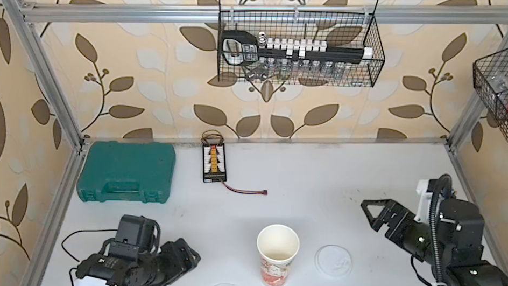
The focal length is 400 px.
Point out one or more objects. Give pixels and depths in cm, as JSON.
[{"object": "black handled scissors", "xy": [244, 37], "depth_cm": 82.0}, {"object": "white black connector strip", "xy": [280, 46], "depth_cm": 83.0}]
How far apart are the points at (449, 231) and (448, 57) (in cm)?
62.9
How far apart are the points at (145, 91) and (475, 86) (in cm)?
84.7
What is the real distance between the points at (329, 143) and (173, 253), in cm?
68.3
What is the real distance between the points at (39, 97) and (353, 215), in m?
0.927
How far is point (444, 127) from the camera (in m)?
1.247
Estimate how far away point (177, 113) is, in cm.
119.6
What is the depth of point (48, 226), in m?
1.104
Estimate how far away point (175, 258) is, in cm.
75.1
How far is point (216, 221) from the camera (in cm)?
113.4
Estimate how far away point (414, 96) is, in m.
1.142
